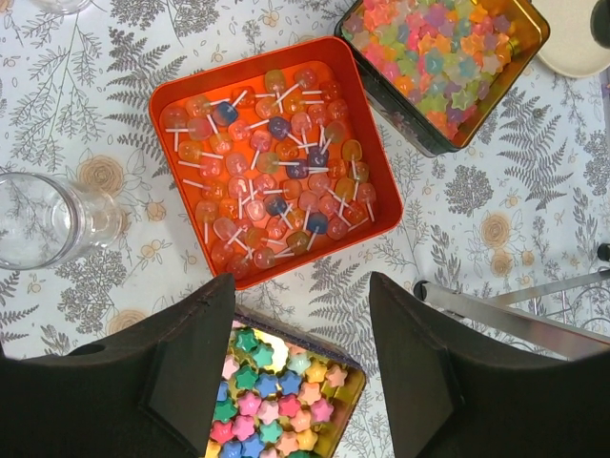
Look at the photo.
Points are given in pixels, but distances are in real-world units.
**Say how far point (79, 129) is from point (589, 351).**
431 millimetres

**Give me the depth of point (359, 167).**
387 millimetres

**Point (589, 351) — depth?**
228 millimetres

**What depth does the camera see point (33, 351) at?**
339 millimetres

**depth of point (114, 153)**
346 millimetres

**please estimate depth for point (188, 125)**
350 millimetres

